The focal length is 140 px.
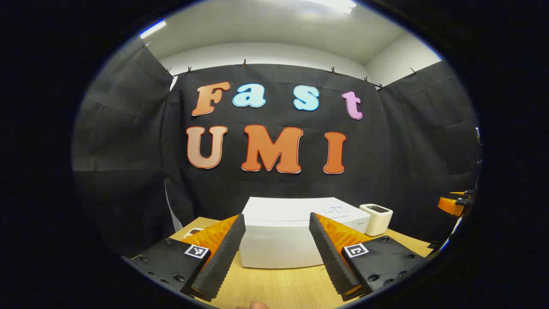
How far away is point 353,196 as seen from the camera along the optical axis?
0.850 m

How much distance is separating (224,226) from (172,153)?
1.001 m

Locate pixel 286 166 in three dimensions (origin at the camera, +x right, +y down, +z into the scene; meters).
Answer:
(0.077, 0.069, 0.855)

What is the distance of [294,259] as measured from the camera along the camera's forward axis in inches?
12.42

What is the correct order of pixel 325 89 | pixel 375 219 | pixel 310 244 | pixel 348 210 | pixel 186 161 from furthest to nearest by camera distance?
pixel 325 89 → pixel 186 161 → pixel 375 219 → pixel 348 210 → pixel 310 244

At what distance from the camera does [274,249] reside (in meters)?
0.315

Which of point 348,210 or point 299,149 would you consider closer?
point 348,210

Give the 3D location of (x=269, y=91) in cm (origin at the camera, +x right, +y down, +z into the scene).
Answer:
(-3.3, -54.8, 90.9)

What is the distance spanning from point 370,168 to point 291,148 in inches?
25.35

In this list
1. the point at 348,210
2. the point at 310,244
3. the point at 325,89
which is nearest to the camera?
the point at 310,244

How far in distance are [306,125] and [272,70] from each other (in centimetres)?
62.3

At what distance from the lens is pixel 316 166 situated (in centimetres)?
86.7

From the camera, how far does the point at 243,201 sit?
834mm

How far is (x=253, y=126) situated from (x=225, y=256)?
846 millimetres

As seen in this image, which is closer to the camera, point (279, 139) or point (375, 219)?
point (375, 219)

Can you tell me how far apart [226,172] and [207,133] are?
0.331m

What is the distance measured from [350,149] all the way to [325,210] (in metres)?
0.641

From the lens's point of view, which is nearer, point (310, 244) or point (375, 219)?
point (310, 244)

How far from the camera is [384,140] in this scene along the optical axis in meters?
0.863

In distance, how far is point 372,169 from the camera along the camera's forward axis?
0.851m

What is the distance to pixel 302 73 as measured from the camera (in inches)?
36.96

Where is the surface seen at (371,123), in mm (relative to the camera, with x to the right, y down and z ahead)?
(796, -304, 885)

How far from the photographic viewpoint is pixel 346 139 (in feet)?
2.899
